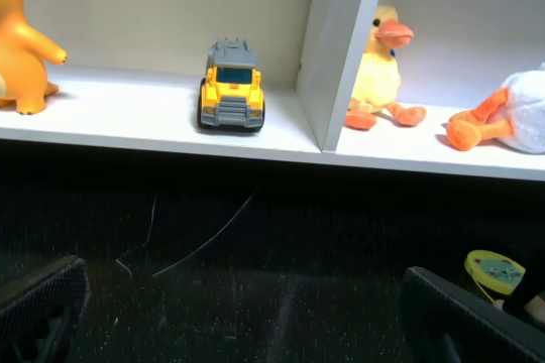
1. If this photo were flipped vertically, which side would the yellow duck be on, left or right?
Right.
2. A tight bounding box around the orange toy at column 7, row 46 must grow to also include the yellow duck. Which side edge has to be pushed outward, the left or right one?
Right.
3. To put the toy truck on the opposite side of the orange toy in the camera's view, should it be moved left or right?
Left.
